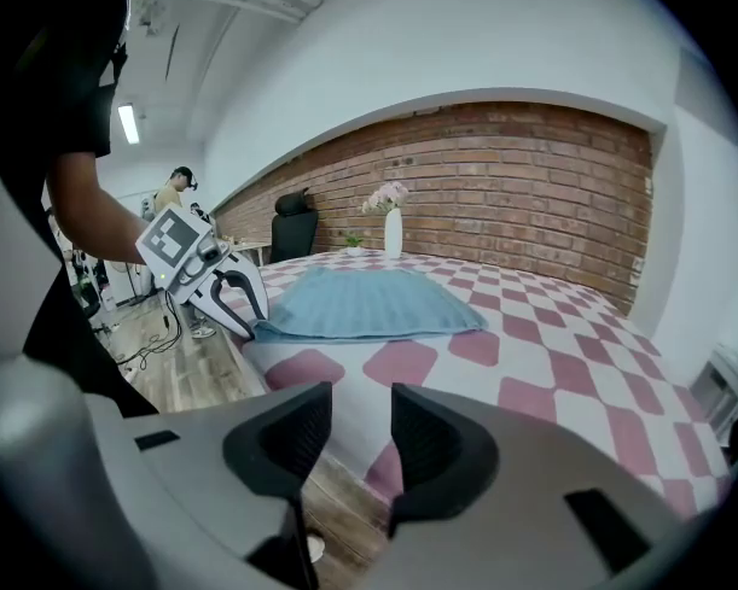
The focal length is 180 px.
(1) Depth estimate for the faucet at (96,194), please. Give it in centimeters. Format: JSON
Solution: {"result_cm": null}
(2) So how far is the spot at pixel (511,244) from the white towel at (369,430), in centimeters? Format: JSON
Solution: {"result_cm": null}
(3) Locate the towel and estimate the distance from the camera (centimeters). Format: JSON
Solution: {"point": [365, 307], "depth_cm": 31.6}
